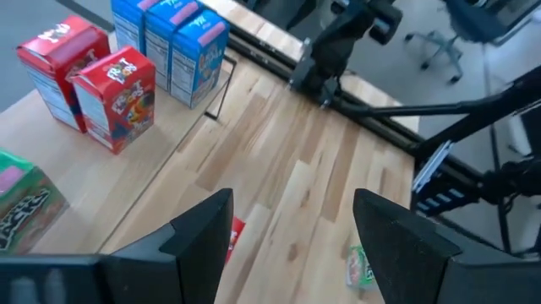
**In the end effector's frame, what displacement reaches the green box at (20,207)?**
22.7 cm left; 6.7 cm down; 10.6 cm forward

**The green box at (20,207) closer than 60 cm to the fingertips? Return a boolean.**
True

